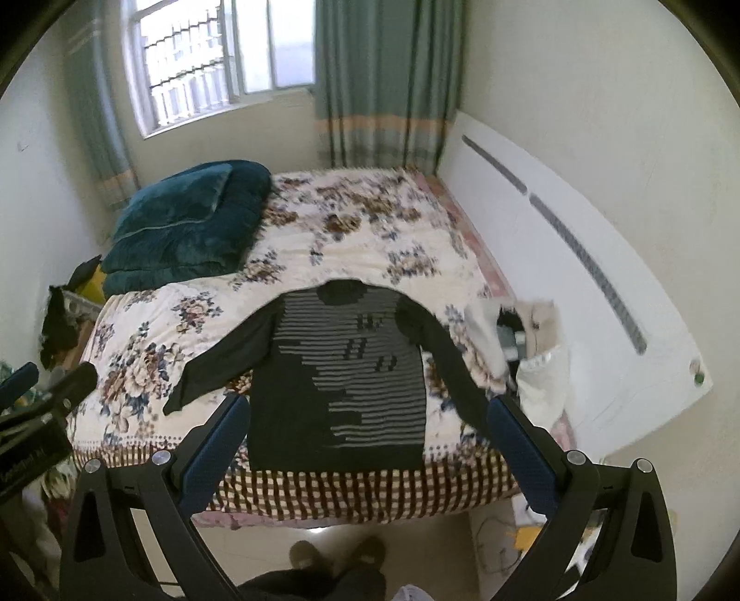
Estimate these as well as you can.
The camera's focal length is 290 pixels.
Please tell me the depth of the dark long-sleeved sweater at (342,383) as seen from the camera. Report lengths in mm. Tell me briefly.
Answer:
Roughly 766 millimetres.
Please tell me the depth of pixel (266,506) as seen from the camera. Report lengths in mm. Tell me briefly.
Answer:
Roughly 543 millimetres.
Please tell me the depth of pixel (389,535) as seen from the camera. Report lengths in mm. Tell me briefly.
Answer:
Roughly 852 millimetres.
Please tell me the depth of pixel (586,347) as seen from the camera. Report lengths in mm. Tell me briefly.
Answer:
Roughly 658 millimetres.
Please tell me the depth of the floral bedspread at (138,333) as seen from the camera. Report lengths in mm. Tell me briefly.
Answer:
Roughly 843 millimetres.
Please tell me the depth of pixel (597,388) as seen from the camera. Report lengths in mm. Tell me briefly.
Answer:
Roughly 595 millimetres.
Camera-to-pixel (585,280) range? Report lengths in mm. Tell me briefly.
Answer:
Roughly 673 millimetres.
